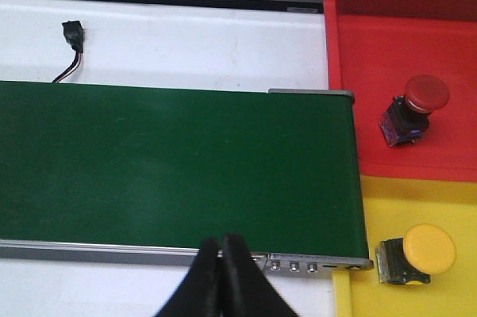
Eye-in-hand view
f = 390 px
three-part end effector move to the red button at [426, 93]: Right 18.0 cm; up 0.4 cm; forward 25.6 cm
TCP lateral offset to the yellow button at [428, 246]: Right 15.1 cm
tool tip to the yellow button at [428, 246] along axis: 15.7 cm
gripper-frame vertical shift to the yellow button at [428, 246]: Down 9.2 cm
